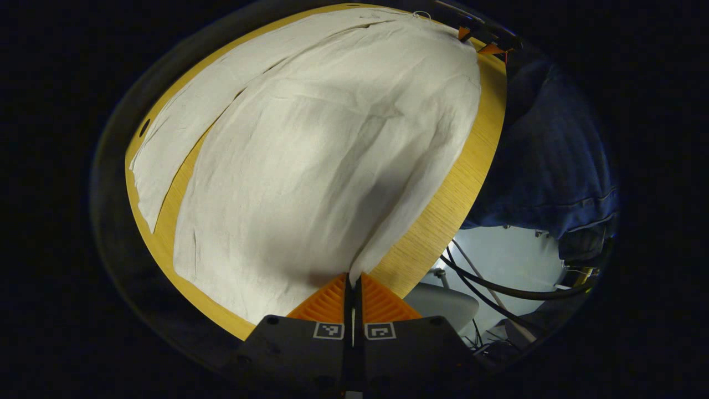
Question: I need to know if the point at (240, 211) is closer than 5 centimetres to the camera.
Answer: No

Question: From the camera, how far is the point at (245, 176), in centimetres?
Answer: Approx. 12.4 centimetres

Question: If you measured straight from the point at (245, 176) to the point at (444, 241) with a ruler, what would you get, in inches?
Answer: Approx. 6.8 inches

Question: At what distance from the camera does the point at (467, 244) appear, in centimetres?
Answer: Approx. 79.8 centimetres

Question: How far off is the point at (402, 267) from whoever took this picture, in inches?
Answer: Approx. 5.0 inches

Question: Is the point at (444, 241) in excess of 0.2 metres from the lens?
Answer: No

